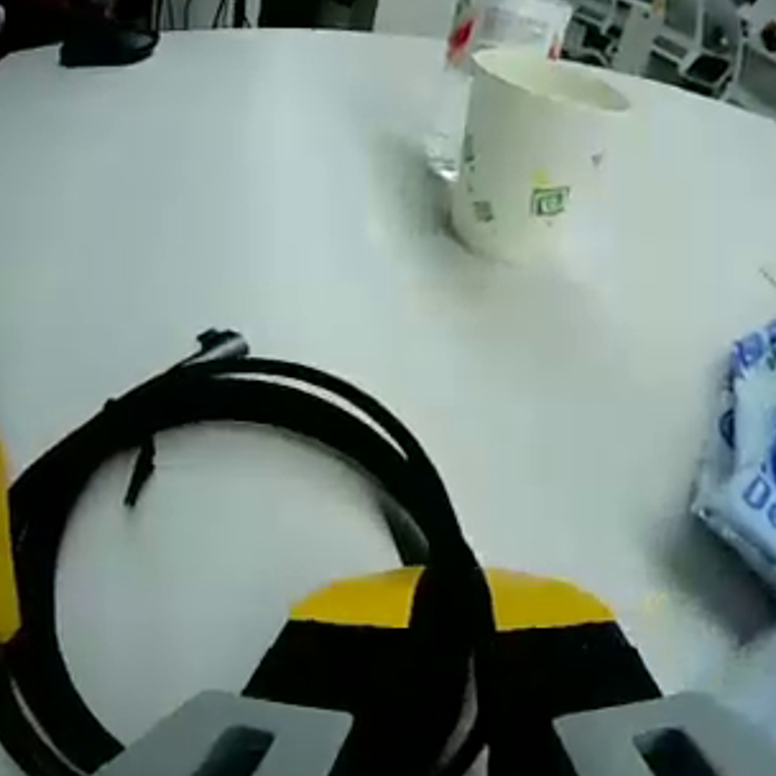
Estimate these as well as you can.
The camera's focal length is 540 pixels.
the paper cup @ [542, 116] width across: 5.8cm.
